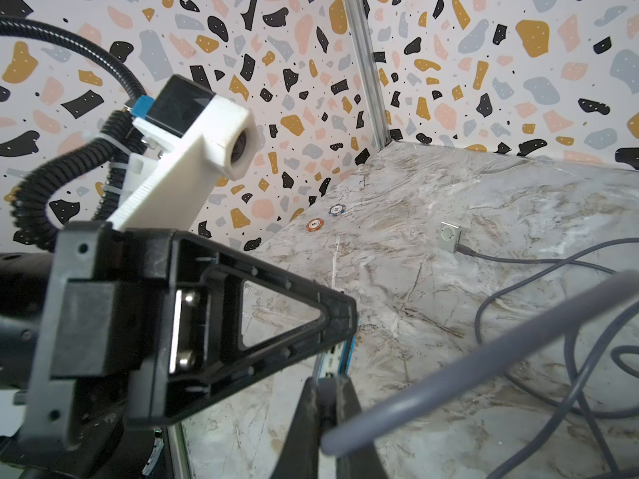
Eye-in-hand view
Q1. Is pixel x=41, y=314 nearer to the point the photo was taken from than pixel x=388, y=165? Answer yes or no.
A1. Yes.

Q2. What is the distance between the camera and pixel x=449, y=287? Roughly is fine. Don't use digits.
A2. Thirty-seven centimetres.

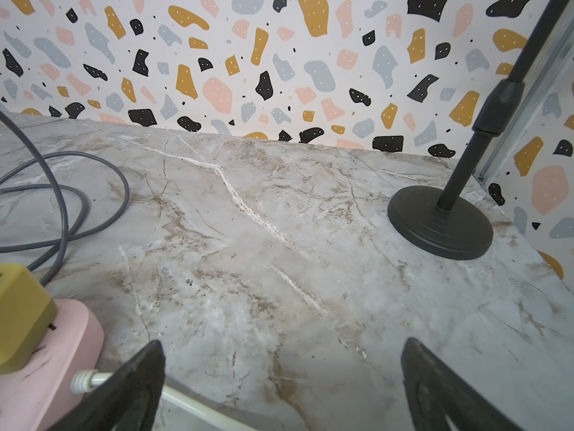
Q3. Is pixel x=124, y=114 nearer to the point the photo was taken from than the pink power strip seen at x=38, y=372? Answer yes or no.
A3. No.

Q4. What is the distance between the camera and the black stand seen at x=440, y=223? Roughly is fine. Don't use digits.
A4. Twenty-seven centimetres.

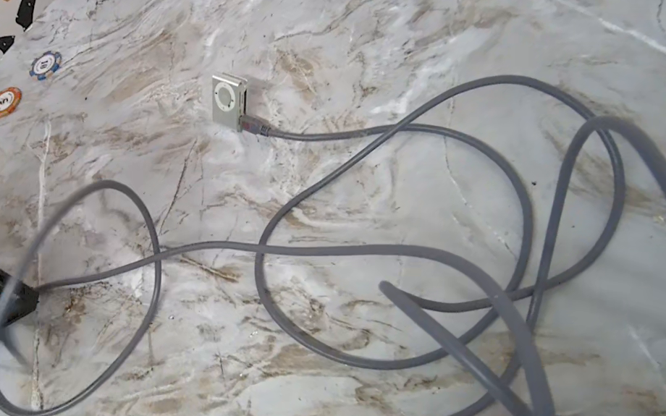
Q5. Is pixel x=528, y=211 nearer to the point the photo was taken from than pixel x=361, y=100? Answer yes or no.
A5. Yes.

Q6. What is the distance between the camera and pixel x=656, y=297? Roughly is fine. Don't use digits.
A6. Thirty-two centimetres.

